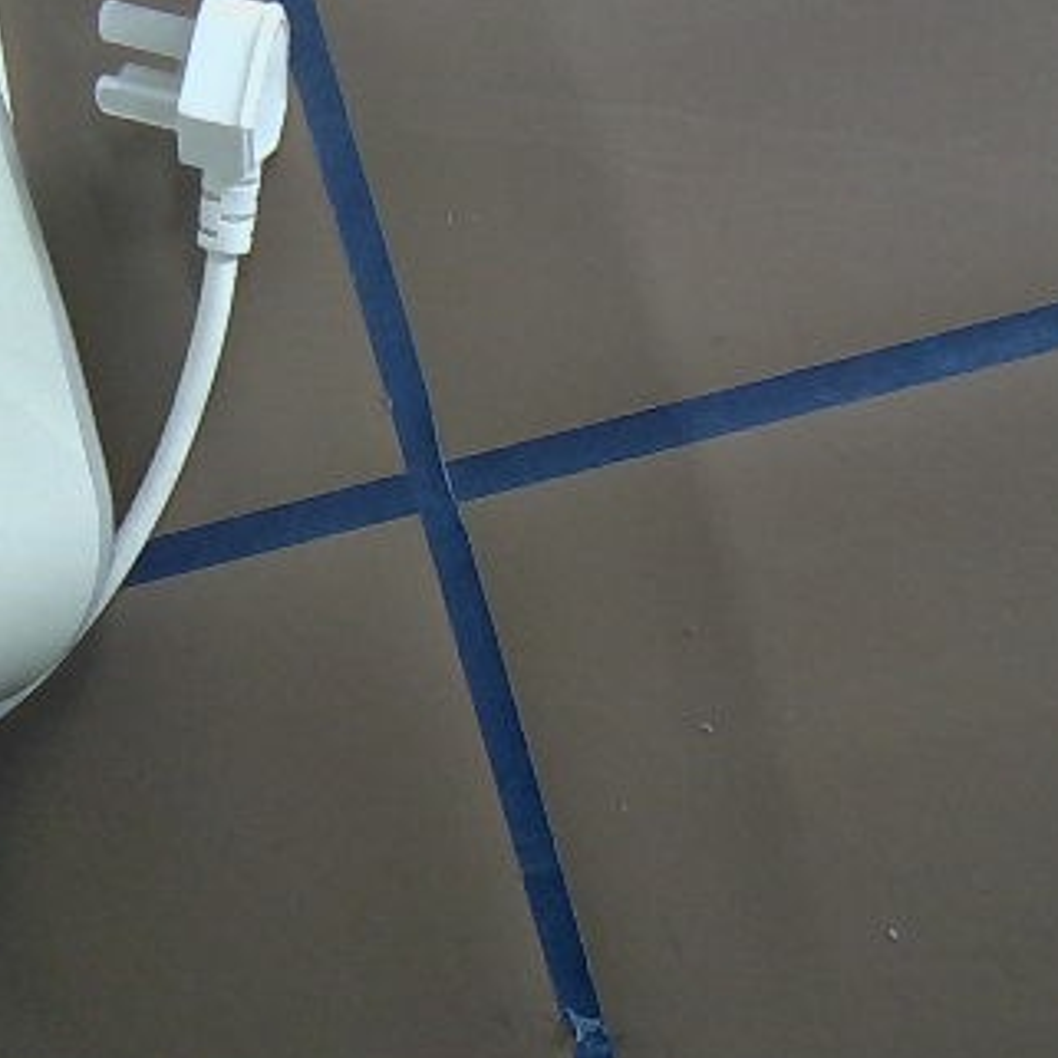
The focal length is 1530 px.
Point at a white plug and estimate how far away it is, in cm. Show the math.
Pixel: (219, 97)
Opposite edges: (135, 119), (283, 126)
Size in pixels = √((283 − 135)² + (126 − 119)²) = 148 px
Physical size ≈ 3.0 cm
Depth = focal length × physical size ÷ size in pixels = 1530 × 3.0 ÷ 148 = 31.0 cm
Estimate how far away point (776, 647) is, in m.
0.35
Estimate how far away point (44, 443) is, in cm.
32.0
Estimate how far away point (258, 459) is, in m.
0.36
